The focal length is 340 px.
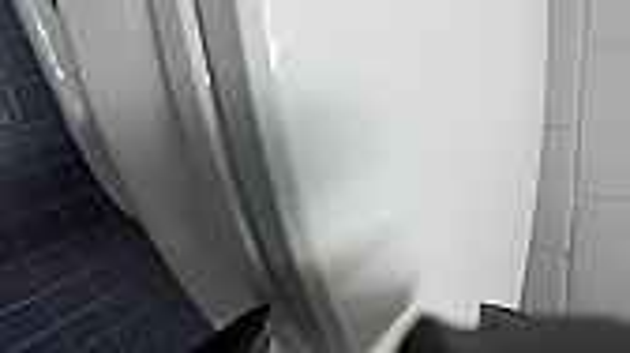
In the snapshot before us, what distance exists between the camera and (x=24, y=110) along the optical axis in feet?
1.328

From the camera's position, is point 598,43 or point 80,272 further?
point 80,272

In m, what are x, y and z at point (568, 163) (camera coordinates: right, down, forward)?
(0.292, -0.026, 0.378)

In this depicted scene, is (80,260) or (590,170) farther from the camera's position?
(80,260)

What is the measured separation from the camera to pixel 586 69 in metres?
0.343

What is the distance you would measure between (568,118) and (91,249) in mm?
614

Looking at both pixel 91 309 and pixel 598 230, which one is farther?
pixel 91 309

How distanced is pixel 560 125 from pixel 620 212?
0.111 metres

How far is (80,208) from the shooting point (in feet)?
1.478

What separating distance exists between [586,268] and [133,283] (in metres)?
0.606

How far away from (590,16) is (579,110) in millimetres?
91

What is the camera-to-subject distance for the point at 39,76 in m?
0.413

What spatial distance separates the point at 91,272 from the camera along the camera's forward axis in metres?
0.465

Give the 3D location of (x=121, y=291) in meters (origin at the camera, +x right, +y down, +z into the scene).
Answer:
(-0.278, 0.155, 0.494)

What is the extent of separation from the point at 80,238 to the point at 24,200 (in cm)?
7.9

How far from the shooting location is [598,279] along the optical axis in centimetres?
39.1

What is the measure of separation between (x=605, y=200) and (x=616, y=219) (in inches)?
0.91

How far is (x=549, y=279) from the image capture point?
427 millimetres

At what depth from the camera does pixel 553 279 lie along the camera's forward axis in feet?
1.391

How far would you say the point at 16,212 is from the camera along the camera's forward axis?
404 millimetres

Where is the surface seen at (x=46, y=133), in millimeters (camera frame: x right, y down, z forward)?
(-332, -66, 421)
